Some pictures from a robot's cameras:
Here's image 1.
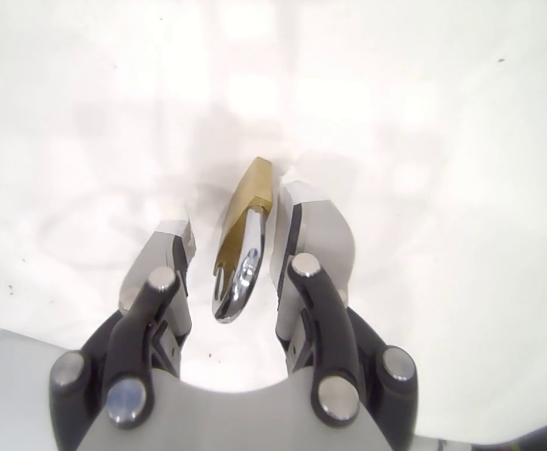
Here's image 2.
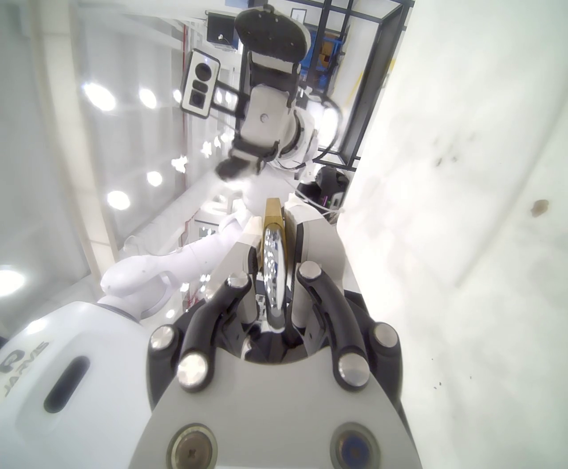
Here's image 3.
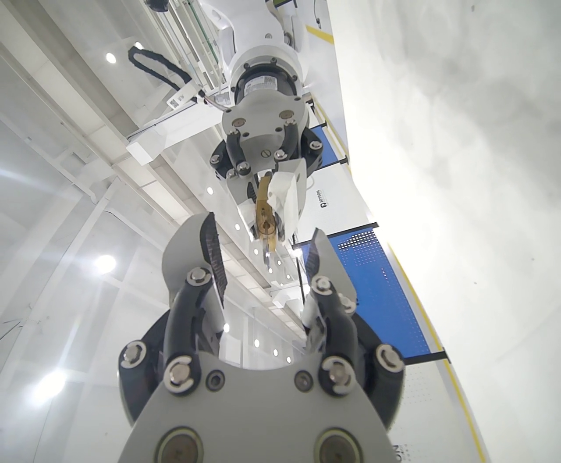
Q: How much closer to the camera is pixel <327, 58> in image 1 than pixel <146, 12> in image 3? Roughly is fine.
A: 3767 millimetres
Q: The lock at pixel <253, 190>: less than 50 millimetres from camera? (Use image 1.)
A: no
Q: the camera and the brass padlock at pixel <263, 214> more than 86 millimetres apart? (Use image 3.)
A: yes
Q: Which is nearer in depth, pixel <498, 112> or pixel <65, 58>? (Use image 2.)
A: pixel <498, 112>
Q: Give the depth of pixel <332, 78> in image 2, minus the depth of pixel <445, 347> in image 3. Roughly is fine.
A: 3791 millimetres
